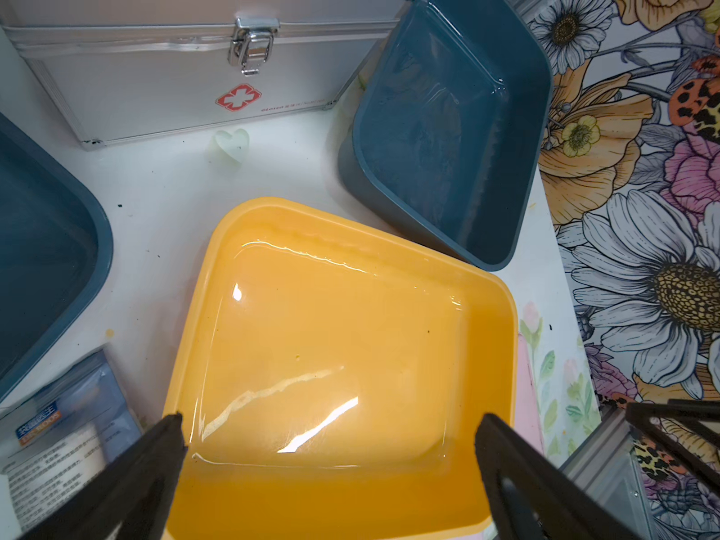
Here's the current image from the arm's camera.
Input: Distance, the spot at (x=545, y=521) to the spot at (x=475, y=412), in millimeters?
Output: About 350 mm apart.
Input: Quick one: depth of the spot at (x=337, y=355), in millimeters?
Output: The depth is 333 mm.
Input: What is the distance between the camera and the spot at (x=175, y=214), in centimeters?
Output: Roughly 26.3 cm.
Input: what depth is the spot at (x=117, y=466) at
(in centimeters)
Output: About 6.8 cm.
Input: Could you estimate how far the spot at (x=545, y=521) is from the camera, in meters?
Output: The spot at (x=545, y=521) sits about 0.074 m away.
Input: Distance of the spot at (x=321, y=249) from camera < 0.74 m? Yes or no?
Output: Yes
